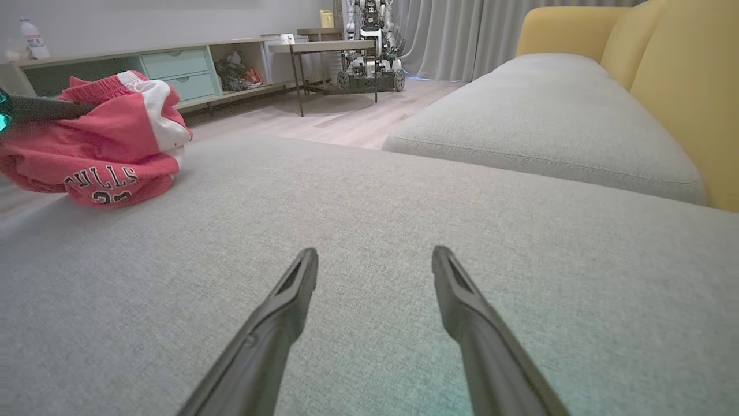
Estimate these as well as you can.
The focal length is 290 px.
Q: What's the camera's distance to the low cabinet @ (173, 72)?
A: I'd say 1778mm.
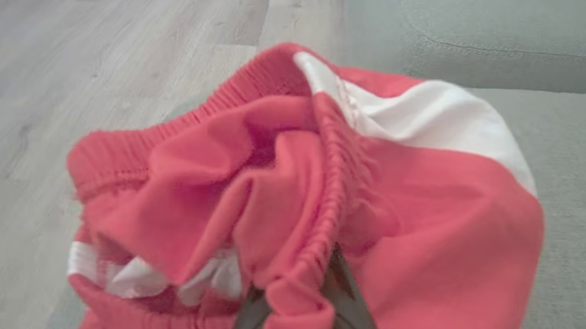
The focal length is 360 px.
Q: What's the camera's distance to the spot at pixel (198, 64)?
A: I'd say 1109mm.
